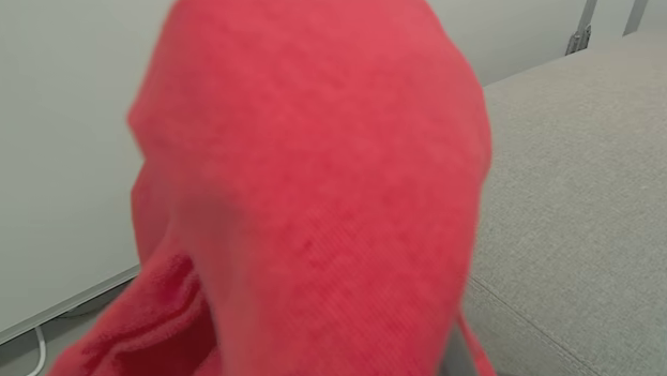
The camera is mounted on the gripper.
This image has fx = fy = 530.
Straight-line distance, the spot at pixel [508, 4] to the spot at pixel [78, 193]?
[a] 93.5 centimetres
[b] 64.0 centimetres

[a] 93.5 centimetres

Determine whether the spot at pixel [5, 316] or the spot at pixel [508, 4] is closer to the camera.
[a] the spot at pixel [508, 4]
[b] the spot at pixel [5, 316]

[b] the spot at pixel [5, 316]

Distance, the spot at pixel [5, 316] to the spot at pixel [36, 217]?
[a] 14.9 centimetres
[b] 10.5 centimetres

[a] 14.9 centimetres

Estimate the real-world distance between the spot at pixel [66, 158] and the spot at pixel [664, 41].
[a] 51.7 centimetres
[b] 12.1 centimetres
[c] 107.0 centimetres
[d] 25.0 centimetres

[c] 107.0 centimetres

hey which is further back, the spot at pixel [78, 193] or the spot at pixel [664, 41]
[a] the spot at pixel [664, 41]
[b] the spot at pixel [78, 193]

[a] the spot at pixel [664, 41]

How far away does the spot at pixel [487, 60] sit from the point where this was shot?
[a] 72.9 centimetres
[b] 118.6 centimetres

[b] 118.6 centimetres

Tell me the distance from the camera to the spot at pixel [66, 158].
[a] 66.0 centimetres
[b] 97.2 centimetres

[a] 66.0 centimetres

